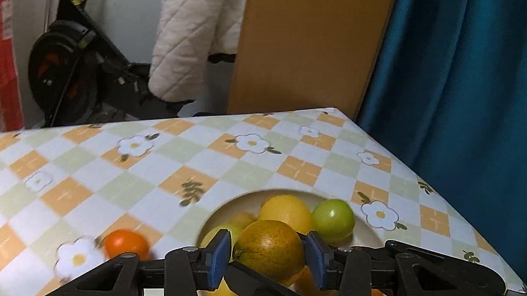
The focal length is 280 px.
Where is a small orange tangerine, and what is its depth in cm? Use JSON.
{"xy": [127, 245], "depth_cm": 21.6}
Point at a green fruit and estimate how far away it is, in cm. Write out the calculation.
Location: (332, 220)
Edges: (321, 202), (346, 238)
Apparent size = √((346 - 321)² + (238 - 202)²) = 44 px
Physical size ≈ 4.6 cm
Distance from the camera = focal length · physical size / apparent size = 280 · 4.6 / 44 = 29.3 cm
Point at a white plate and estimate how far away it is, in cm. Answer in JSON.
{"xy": [368, 236], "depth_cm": 29.0}
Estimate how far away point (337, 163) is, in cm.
44.0
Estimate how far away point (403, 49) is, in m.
0.530
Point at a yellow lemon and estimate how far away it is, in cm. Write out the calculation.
Location: (285, 211)
Edges: (263, 204), (312, 218)
Apparent size = √((312 - 263)² + (218 - 204)²) = 51 px
Physical size ≈ 4.7 cm
Distance from the camera = focal length · physical size / apparent size = 280 · 4.7 / 51 = 25.8 cm
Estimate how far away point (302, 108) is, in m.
0.666
